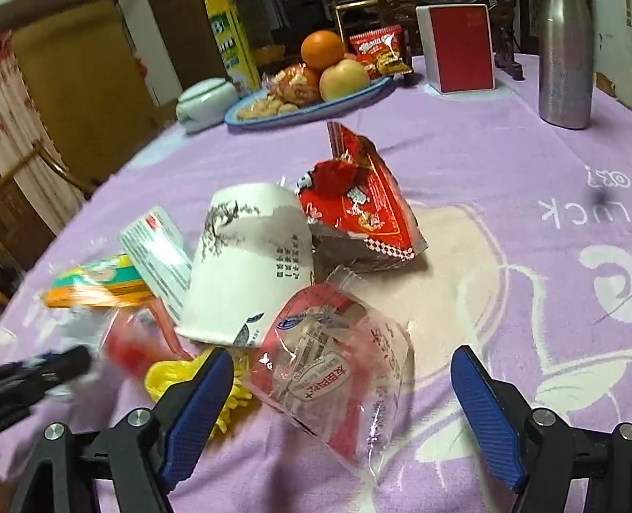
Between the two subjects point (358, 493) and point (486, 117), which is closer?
point (358, 493)

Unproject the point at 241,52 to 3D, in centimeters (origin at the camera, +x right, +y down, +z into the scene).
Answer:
(-16.7, -43.5, 59.2)

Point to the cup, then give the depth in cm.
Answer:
(246, 269), 15.4 cm

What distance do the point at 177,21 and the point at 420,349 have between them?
2680 mm

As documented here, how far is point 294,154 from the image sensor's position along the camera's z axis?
1.236 feet

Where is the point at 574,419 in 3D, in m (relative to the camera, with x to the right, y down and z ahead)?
(0.115, 0.074, 0.100)

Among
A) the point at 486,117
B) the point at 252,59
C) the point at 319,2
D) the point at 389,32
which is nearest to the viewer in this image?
the point at 486,117

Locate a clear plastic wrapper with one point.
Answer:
[337, 381]

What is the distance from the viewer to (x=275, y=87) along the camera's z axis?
0.494 m

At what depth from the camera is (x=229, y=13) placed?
1.738 feet

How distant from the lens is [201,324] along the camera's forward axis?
5.89 inches

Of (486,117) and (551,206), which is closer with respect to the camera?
(551,206)

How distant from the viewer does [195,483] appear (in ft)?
0.427

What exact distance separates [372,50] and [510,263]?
0.472 m

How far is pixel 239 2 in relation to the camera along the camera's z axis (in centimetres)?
232.2

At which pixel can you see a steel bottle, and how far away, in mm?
(564,45), 225 mm

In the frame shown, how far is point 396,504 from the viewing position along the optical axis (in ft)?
0.341

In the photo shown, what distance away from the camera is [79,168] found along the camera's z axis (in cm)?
164.9

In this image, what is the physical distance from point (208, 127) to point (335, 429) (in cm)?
64.8

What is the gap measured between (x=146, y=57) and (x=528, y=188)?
2.843 metres

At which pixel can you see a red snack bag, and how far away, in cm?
[364,205], 21.1 cm
